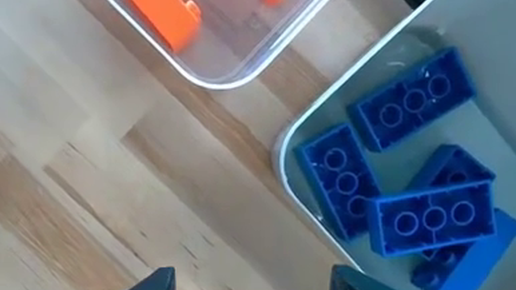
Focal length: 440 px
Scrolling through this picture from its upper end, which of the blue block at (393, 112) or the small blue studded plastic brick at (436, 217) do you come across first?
the blue block
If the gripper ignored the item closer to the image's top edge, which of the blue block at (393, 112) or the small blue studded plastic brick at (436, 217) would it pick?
the small blue studded plastic brick
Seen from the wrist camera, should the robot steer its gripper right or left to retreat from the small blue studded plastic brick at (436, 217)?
left
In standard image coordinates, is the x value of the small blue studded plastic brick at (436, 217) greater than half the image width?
yes
